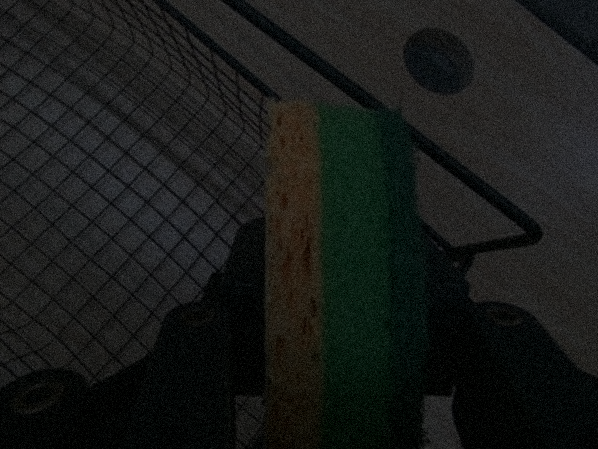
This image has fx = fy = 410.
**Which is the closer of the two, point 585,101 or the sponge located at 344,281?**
the sponge located at 344,281

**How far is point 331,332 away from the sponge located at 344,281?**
around 0.8cm

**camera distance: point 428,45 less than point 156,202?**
no

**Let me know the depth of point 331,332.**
around 6.5cm

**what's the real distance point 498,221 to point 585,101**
around 11.7cm

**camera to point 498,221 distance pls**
around 24.5cm

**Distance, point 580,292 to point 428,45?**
around 18.2cm

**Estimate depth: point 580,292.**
around 24.4cm

